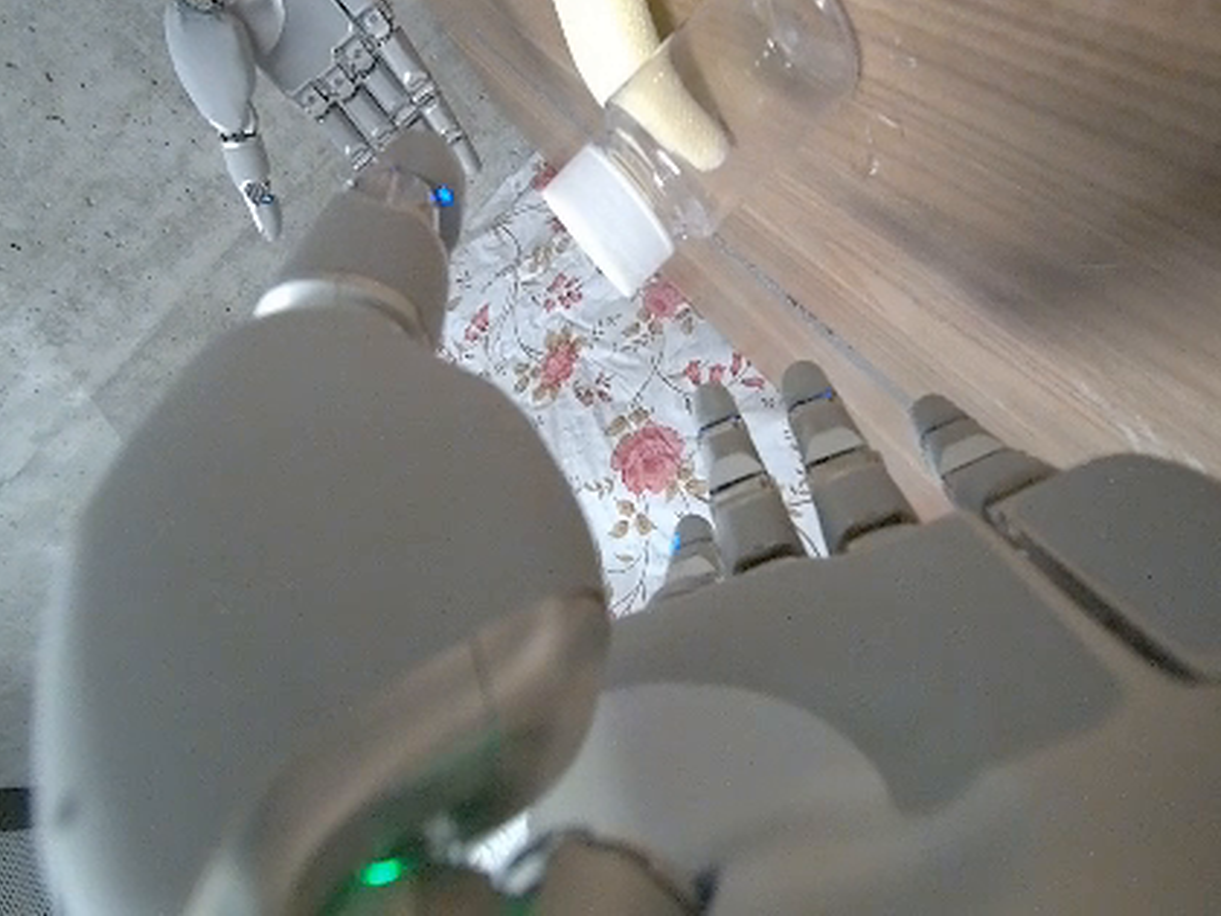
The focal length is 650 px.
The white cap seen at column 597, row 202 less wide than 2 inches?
Yes
